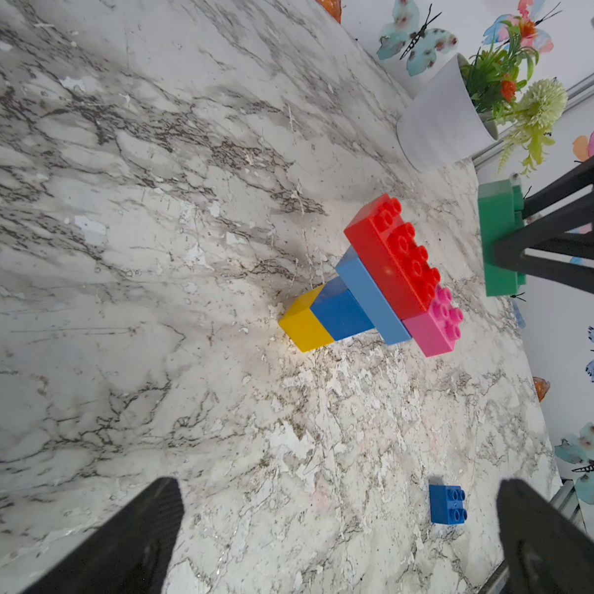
If the pink brick @ x=432, y=326 were slid sideways to the farther side edge of the photo, which edge would it reach, left or right?
Answer:
Left
Which way, right or left, should you tell someone standing in front of the camera and facing it to turn so the pink brick @ x=432, y=326 is straight ahead?
Answer:
Left
